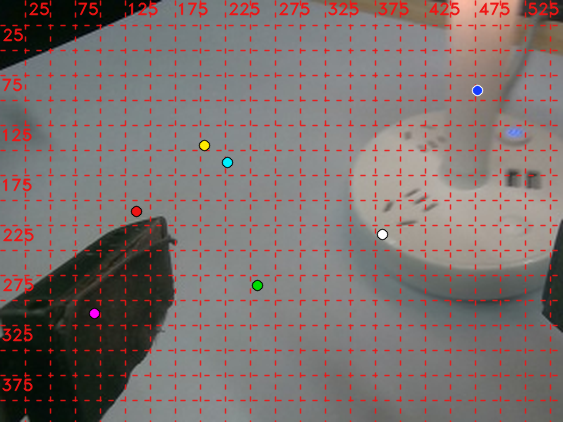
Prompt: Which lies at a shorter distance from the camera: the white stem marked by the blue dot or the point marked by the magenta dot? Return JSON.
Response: {"answer": "point marked by the magenta dot"}

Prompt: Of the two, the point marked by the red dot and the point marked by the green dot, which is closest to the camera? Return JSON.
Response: {"answer": "point marked by the green dot"}

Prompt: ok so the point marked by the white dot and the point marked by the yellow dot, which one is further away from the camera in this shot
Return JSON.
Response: {"answer": "point marked by the yellow dot"}

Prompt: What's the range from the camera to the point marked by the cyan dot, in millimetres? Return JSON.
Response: {"answer_mm": 285}

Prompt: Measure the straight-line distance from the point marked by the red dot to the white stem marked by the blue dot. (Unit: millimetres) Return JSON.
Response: {"answer_mm": 222}

